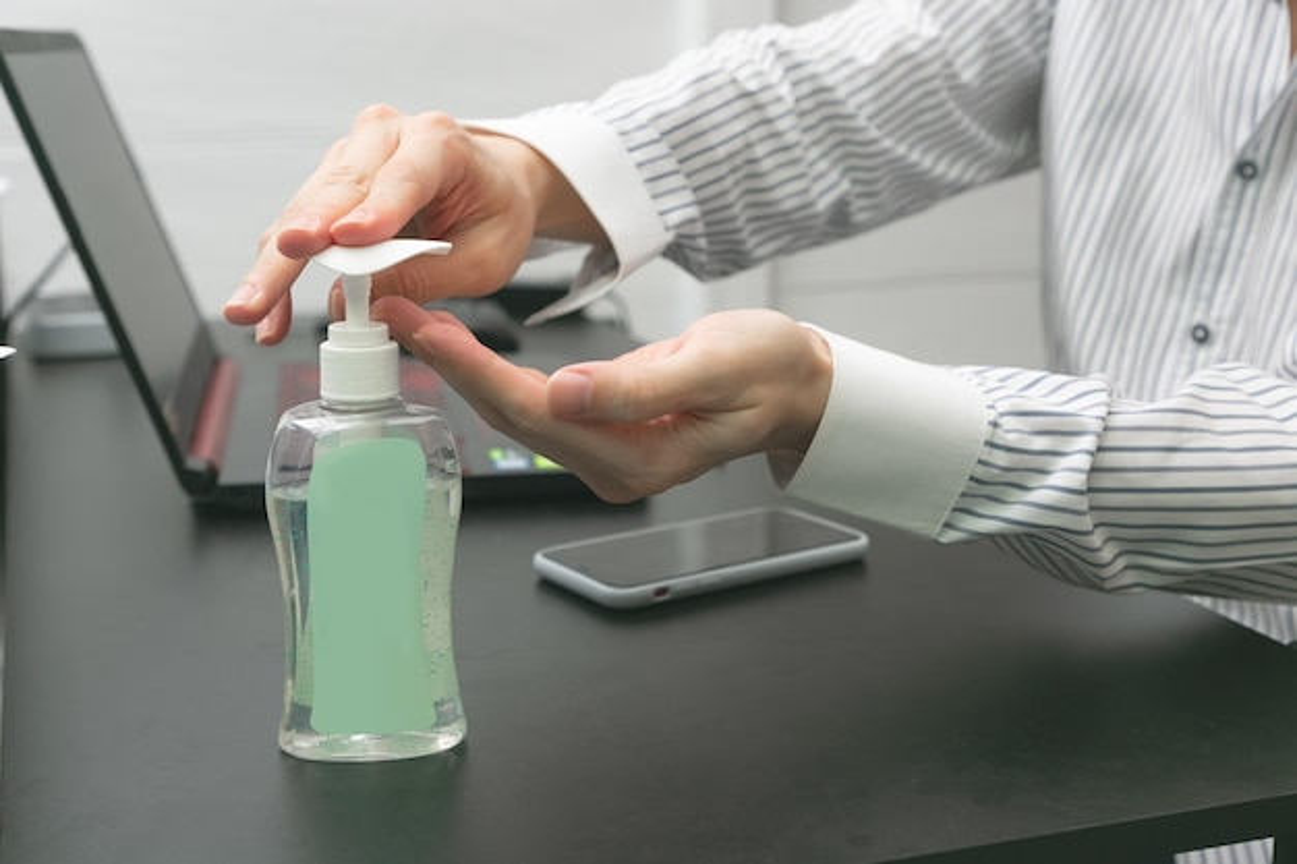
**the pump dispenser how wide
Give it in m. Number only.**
0.060

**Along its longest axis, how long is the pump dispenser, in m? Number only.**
0.177

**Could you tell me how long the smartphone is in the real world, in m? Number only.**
0.141

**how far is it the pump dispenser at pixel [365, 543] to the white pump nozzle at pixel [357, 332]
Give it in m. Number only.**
0.074

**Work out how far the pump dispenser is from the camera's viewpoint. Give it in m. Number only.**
0.846

